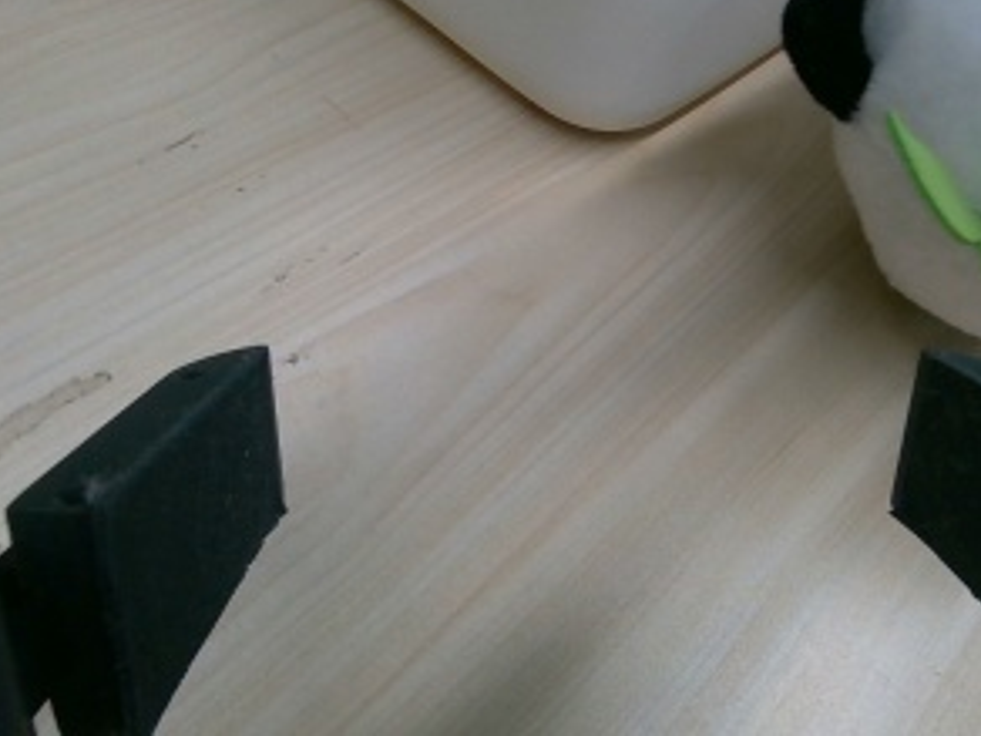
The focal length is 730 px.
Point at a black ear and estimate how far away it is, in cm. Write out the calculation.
Pixel: (824, 18)
Opposite edges: (784, 46), (865, 42)
Size in pixels = √((865 − 784)² + (46 − 42)²) = 81 px
Real size ≈ 1.8 cm
Depth = focal length × real size / size in pixels = 730 × 1.8 / 81 = 16.2 cm
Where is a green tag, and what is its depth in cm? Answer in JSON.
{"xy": [965, 223], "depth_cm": 15.4}
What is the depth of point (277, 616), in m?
0.152
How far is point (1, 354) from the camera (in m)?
0.175
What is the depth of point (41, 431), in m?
0.166
